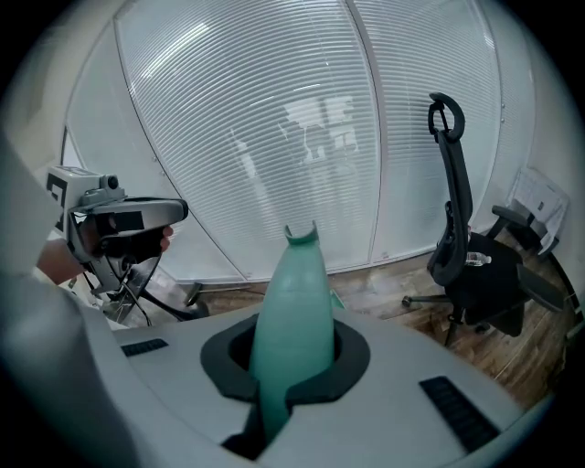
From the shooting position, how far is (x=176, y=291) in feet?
4.251

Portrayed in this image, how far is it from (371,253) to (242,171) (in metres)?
0.970

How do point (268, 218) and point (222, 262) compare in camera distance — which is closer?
point (268, 218)

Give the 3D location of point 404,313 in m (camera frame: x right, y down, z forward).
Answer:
(0.719, 0.527, 0.668)

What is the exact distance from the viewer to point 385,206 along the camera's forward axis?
2.212ft

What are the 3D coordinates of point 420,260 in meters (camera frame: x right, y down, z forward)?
(1.038, 0.228, 0.881)

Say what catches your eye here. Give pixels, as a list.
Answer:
- teal handle (294,303)

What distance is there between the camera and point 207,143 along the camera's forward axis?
1.696ft

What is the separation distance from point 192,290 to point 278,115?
5.500ft

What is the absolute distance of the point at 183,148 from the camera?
515mm

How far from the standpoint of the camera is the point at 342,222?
2.559ft

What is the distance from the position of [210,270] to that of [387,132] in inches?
61.94

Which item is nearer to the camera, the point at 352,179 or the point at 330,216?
the point at 352,179

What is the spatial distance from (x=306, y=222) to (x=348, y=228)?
26.4cm

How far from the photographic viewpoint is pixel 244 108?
43.2 centimetres

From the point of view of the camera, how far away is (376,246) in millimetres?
877

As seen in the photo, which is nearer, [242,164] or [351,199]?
[242,164]

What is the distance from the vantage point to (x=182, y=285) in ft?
4.393
